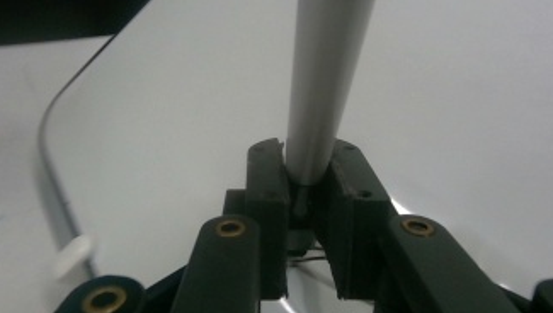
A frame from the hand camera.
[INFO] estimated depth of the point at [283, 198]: 3.1 inches.
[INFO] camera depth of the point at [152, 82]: 7.7 inches.
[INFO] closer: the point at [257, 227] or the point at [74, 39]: The point at [257, 227].
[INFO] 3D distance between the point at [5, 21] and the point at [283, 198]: 17.8 inches.
